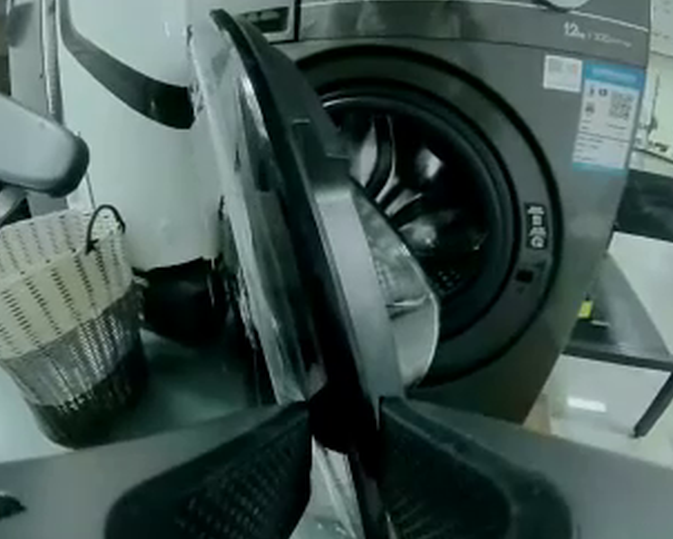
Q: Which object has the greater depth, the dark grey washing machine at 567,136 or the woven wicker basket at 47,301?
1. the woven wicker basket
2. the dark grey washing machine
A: 1
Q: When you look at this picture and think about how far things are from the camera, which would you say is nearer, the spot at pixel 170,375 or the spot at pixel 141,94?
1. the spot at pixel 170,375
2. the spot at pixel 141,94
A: 2
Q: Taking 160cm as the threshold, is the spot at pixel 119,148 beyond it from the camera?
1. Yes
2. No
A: 2
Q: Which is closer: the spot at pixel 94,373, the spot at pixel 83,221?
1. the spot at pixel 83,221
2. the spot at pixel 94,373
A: 2
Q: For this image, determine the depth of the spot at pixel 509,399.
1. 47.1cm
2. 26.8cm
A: 1
